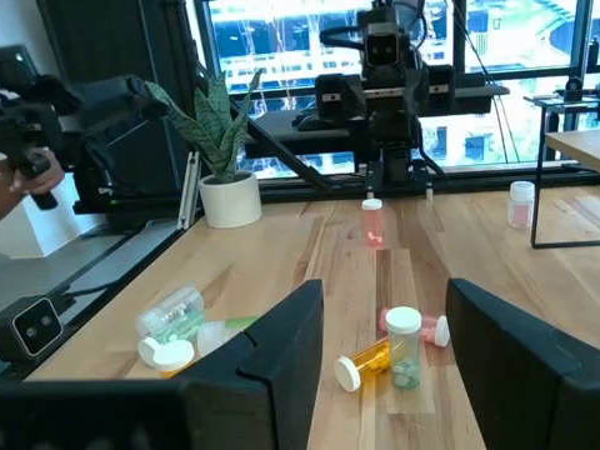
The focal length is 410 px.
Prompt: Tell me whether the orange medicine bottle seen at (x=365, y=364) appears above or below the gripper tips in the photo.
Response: below

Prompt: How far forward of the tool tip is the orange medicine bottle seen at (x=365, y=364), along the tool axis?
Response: approx. 171 mm

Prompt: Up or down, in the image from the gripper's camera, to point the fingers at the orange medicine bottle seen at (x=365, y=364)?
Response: down

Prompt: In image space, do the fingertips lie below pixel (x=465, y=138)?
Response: yes

